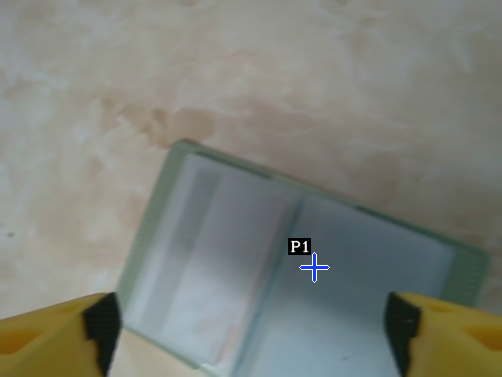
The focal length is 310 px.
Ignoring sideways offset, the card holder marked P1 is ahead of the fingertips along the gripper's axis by 4.6cm.
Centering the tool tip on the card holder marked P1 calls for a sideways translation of 2.9cm to the right.
